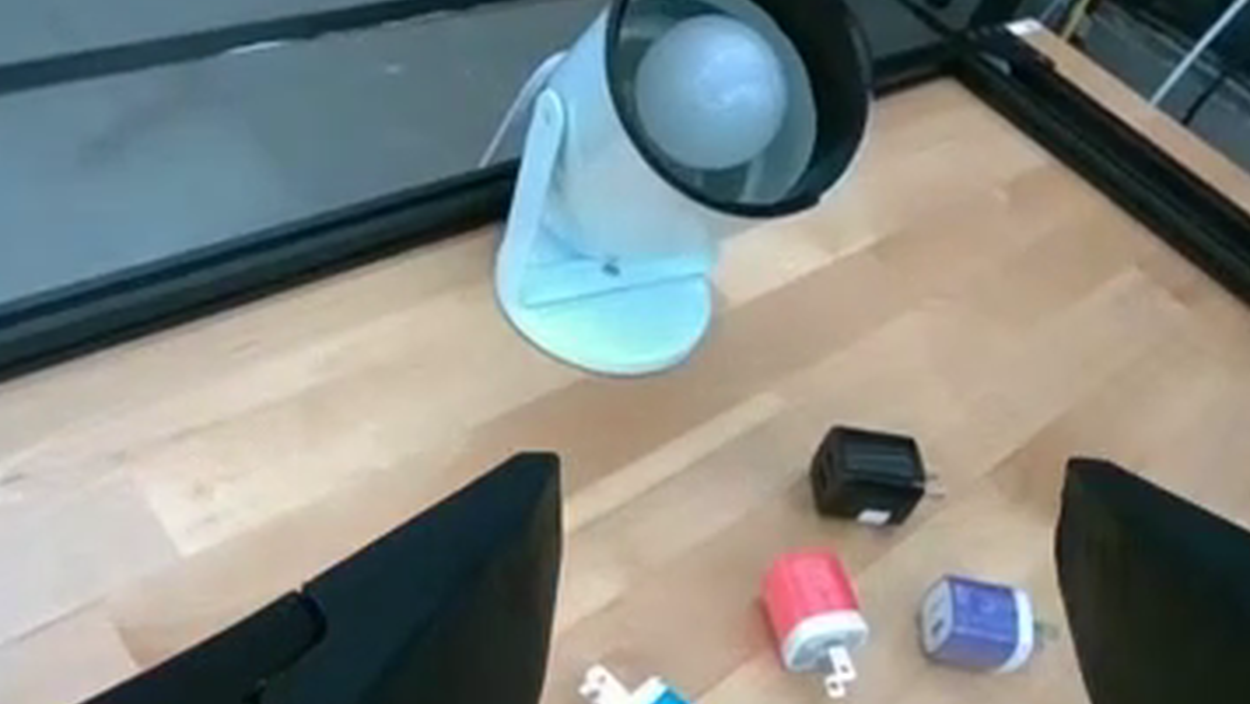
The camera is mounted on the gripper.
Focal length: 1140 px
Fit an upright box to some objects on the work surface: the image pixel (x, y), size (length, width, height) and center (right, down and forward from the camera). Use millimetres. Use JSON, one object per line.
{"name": "red usb charger", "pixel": [810, 604], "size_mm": [46, 27, 32], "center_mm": [70, 105, 433]}
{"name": "black usb charger", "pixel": [870, 478], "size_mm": [43, 26, 34], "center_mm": [103, 57, 490]}

